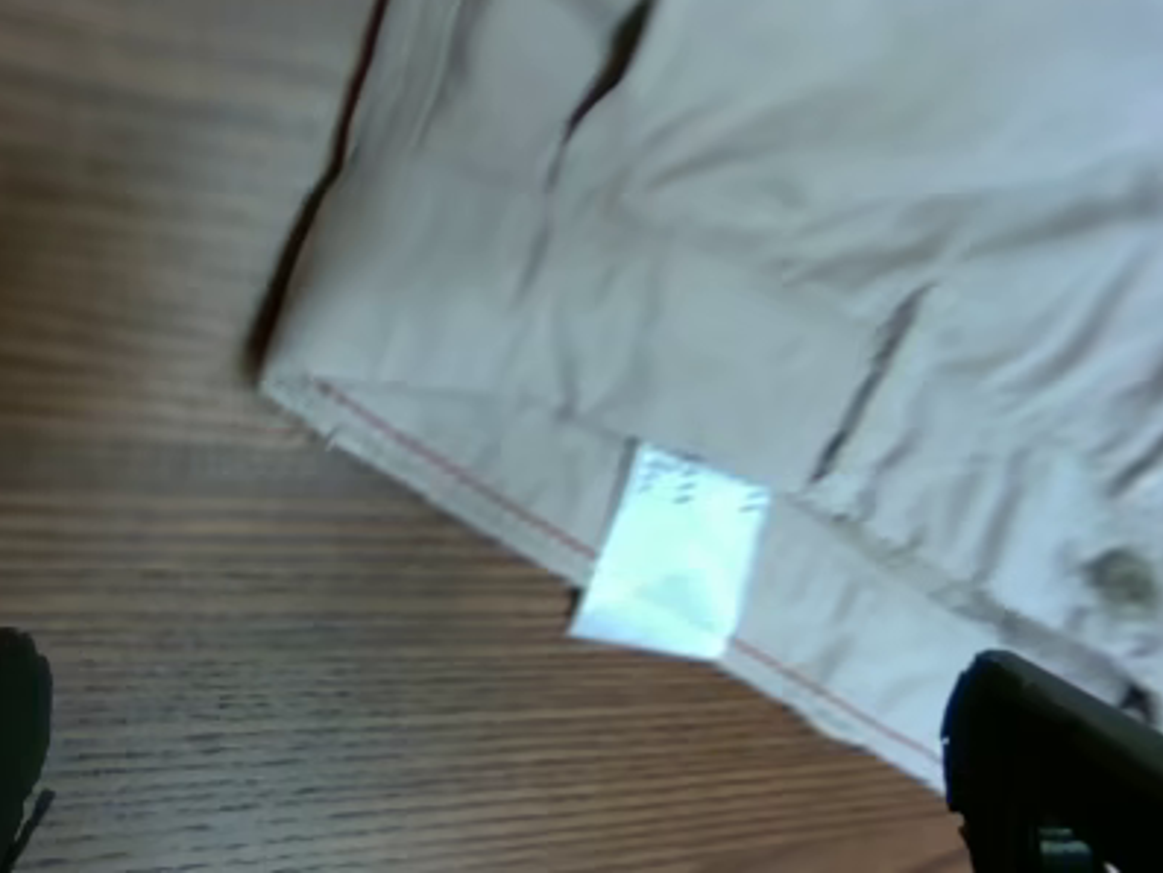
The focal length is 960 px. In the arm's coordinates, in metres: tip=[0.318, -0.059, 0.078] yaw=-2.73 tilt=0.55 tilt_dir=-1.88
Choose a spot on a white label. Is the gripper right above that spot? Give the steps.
White label: pixel (660, 604)
Spot straight below the gripper: (320, 505)
Offset right in the image ~ 0.073 m
Offset up in the image ~ -0.027 m
Image right, in the arm's axes = (cos(yaw), sin(yaw)) = (cos(-2.73), sin(-2.73)) = (-0.916, -0.400)
Image up, in the arm's axes = (-sin(yaw), cos(yaw)) = (0.400, -0.916)
Move = offset right * image right + offset up * image up = 0.073 * (-0.916, -0.400) + (-0.027) * (0.400, -0.916) = (-0.078, -0.004) m
Goal = tip + move = (0.318, -0.059) + (-0.078, -0.004) = (0.240, -0.063) m
Distance to move = sqrt((-0.078)**2 + (-0.004)**2) = 0.078 m
Lined up (within 0.02 m)? 0.078 >= 0.02, so no
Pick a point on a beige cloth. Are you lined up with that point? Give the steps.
Beige cloth: pixel (959, 247)
Spot straight below the gripper: (320, 505)
Offset right in the image ~ 0.155 m
Offset up in the image ~ 0.052 m
Image right, in the arm's axes = (cos(yaw), sin(yaw)) = (cos(-2.73), sin(-2.73)) = (-0.916, -0.400)
Image up, in the arm's axes = (-sin(yaw), cos(yaw)) = (0.400, -0.916)
Move = offset right * image right + offset up * image up = 0.155 * (-0.916, -0.400) + 0.052 * (0.400, -0.916) = (-0.121, -0.110) m
Goal = tip + move = (0.318, -0.059) + (-0.121, -0.110) = (0.197, -0.169) m
Distance to move = sqrt((-0.121)**2 + (-0.110)**2) = 0.164 m
Lined up (within 0.02 m)? 0.164 >= 0.02, so no
